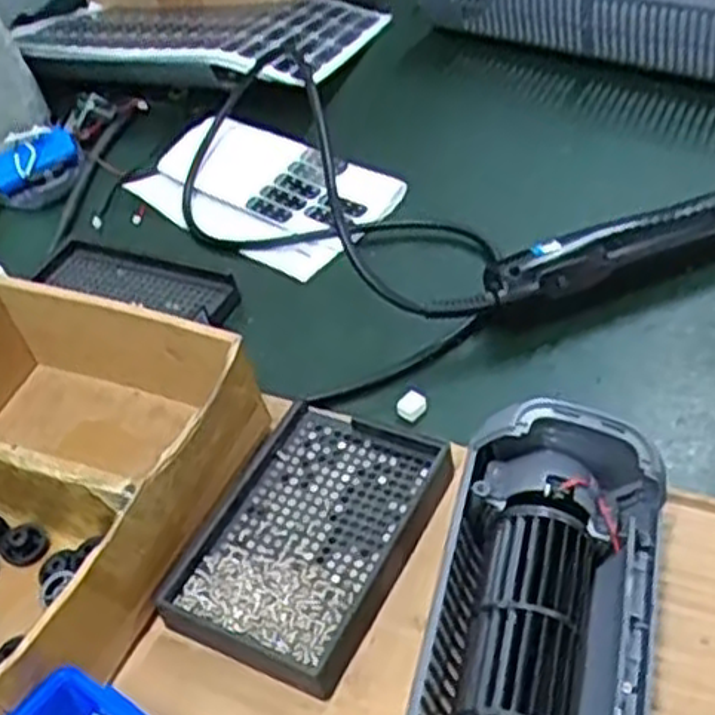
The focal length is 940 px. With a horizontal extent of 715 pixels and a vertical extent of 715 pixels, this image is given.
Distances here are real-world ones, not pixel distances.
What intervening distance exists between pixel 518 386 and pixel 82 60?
477 millimetres

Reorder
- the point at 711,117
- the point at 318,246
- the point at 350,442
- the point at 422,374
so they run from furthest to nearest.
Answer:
the point at 711,117, the point at 318,246, the point at 422,374, the point at 350,442

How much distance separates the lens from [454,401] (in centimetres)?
51.2

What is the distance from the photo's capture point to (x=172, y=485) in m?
0.417

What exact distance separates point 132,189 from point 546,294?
33.6cm

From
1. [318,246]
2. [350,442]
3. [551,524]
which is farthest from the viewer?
[318,246]

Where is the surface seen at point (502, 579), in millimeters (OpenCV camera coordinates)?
(56, 86, 360)

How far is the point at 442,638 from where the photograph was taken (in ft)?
1.182

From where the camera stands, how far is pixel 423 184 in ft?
2.762

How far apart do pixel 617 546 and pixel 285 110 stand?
454mm

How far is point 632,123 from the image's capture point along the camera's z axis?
70.8cm

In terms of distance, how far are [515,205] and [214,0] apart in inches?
13.82

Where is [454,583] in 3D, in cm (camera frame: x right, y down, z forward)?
(4.0, 9.2, 37.9)

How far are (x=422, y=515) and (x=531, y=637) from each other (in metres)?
0.111

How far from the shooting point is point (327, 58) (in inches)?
30.75

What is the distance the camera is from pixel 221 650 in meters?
0.421

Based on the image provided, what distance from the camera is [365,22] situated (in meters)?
0.839

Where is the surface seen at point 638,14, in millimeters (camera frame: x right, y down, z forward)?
(201, -244, 702)

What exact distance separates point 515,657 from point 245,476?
0.602ft

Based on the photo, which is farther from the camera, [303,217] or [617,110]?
[617,110]

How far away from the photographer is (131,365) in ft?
1.711

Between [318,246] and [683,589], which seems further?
[318,246]

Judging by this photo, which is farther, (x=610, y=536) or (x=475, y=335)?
(x=475, y=335)
